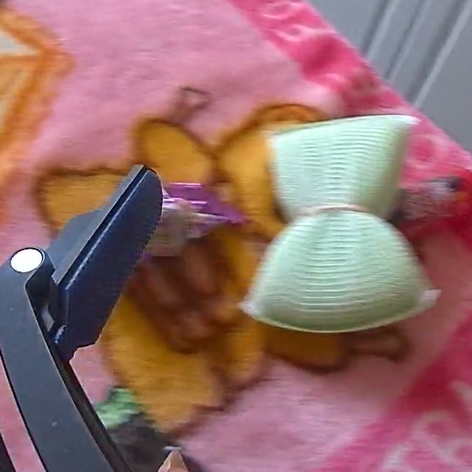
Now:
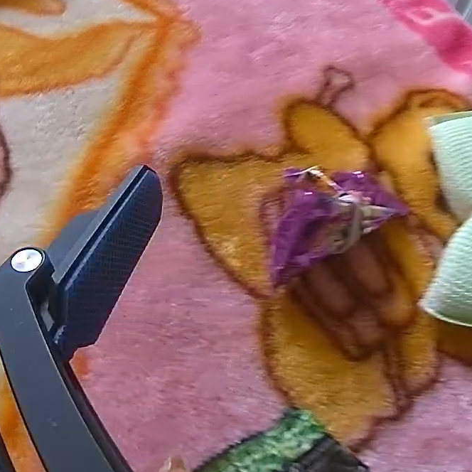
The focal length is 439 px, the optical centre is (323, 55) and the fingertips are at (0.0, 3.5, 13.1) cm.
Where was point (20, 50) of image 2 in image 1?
out of view
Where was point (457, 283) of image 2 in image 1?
[275, 286]
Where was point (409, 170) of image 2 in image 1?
[251, 181]
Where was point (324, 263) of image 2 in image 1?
[157, 264]
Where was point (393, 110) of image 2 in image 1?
[244, 125]
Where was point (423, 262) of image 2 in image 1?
[253, 267]
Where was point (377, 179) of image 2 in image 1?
[215, 189]
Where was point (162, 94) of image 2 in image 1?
[36, 118]
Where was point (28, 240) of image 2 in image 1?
out of view
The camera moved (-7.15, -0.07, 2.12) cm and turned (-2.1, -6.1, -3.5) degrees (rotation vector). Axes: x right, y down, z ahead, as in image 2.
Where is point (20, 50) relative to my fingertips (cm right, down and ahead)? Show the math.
Same point in image 1: out of view, so can't triangulate
Estimated depth: about 22.8 cm
Right of the camera: about -19.0 cm
Down from the camera: about -0.4 cm
Offset = (right, down, depth) - fingertips = (-19.0, -0.4, 22.8) - (0.0, 3.5, 13.1) = (-19.0, -3.9, 9.7) cm
Would the fingertips close on that exact spot? no
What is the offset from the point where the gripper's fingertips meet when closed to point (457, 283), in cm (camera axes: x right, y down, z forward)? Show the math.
Same point in image 1: (275, 286)
Lens distortion: too large to triangulate
Estimated depth: about 17.3 cm
Right of the camera: about 6.1 cm
Down from the camera: about 10.3 cm
Offset = (right, down, depth) - fingertips = (6.1, 10.3, 17.3) - (0.0, 3.5, 13.1) = (6.1, 6.8, 4.2) cm
Would the fingertips close on that exact spot? no
